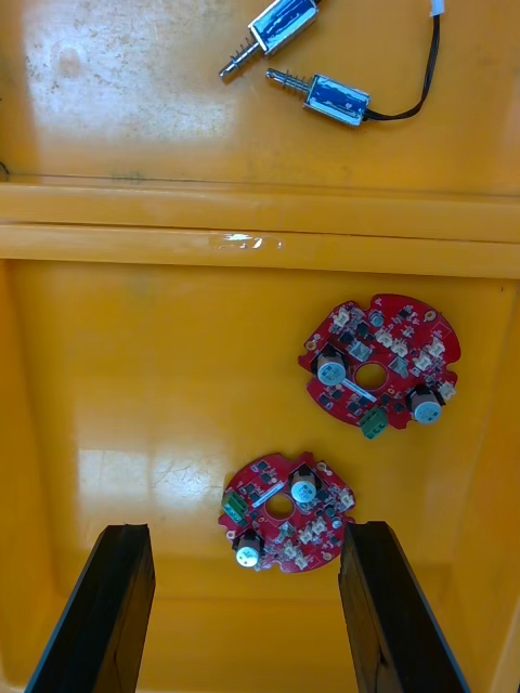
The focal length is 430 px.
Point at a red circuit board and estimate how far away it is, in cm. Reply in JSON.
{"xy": [309, 535], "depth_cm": 29.2}
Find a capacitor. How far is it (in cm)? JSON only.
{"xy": [329, 369], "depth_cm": 24.2}
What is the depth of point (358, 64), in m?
0.214
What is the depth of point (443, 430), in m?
0.281
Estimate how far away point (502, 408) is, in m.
0.266
